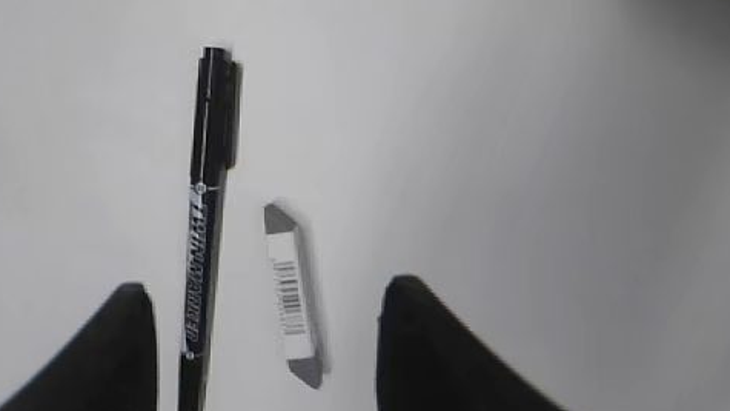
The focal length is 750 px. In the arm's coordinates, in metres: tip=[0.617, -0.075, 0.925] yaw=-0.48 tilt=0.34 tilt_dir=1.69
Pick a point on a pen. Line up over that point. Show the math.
Pen: pixel (205, 233)
Spot straight below the gripper: (342, 189)
Error right in the picture ≈ -0.047 m
Error up in the picture ≈ -0.016 m
Picture right, in the arm's axes = (cos(yaw), sin(yaw)) = (cos(-0.48), sin(-0.48)) = (0.887, -0.462)
Picture up, in the arm's axes = (-sin(yaw), cos(yaw)) = (0.462, 0.887)
Move = error right × picture right + error up × picture up = -0.047 × (0.887, -0.462) + (-0.016) × (0.462, 0.887) = (-0.049, 0.008) m
Target = tip + move = (0.617, -0.075) + (-0.049, 0.008) = (0.568, -0.067) m
Length of the move = √((-0.049)² + 0.008²) = 0.050 m
Lined up already (within 0.02 m)? 0.050 ≥ 0.02, so no
